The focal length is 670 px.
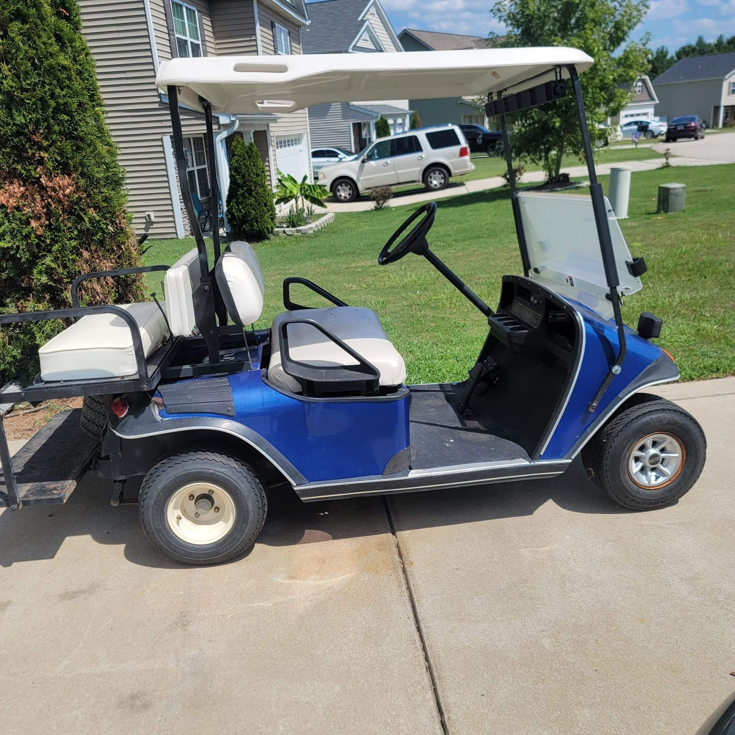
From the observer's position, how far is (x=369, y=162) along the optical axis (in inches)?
737

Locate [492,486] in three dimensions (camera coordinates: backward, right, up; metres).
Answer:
(-3.62, 0.68, -0.65)

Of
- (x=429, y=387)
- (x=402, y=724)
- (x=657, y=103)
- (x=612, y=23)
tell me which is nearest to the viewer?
(x=402, y=724)

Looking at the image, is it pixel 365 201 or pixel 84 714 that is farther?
pixel 365 201

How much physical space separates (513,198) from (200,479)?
2.36 metres

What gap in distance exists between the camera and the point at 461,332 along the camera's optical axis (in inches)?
238

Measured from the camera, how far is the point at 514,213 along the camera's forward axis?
378 cm

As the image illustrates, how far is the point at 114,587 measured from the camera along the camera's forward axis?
2.92 metres

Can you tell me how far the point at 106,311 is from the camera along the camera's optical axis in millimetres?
2789

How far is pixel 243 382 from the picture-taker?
2918mm

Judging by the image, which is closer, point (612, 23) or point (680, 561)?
point (680, 561)

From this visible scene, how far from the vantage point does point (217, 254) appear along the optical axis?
3486 mm

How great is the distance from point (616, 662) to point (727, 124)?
6104cm

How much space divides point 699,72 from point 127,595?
68199mm

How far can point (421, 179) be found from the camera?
62.7 ft

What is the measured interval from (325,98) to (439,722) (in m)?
2.92

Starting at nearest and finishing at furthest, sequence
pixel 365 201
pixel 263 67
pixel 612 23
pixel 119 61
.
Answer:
pixel 263 67 → pixel 119 61 → pixel 612 23 → pixel 365 201

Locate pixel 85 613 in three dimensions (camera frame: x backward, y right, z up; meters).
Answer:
(-2.77, -1.17, -1.02)

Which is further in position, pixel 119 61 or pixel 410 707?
pixel 119 61

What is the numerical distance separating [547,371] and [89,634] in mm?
2460

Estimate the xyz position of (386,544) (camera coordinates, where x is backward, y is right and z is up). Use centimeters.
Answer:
(-315, 9, -84)

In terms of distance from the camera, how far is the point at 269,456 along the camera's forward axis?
2.88 metres

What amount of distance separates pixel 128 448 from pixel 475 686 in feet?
5.74
